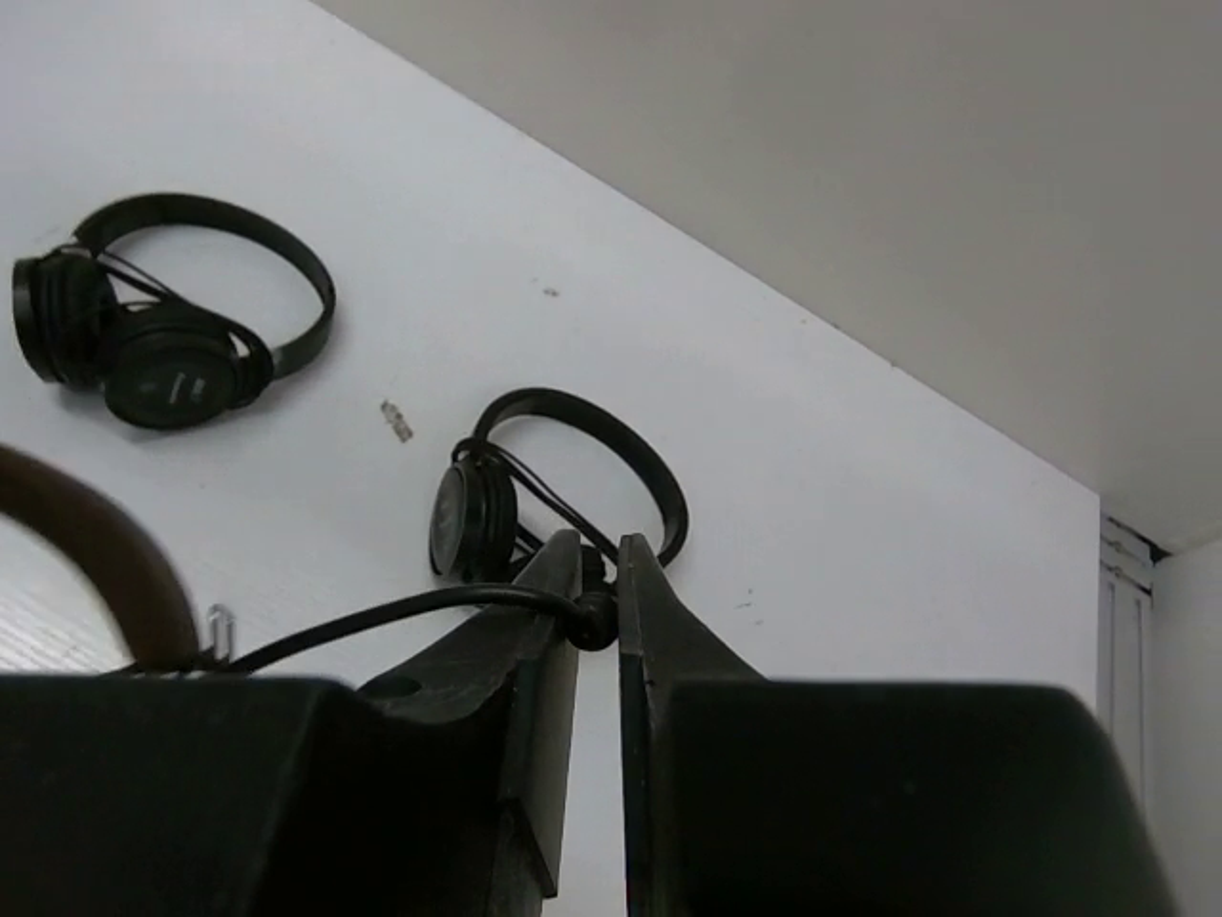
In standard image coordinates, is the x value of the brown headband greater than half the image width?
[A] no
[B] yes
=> [A]
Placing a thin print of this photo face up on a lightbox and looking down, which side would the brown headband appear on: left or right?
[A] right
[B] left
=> [B]
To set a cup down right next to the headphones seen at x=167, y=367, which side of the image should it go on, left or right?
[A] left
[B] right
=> [A]
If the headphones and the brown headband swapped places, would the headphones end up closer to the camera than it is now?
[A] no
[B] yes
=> [B]
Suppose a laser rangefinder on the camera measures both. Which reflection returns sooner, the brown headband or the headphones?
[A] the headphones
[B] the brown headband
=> [B]
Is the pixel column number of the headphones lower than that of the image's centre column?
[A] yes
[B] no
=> [A]
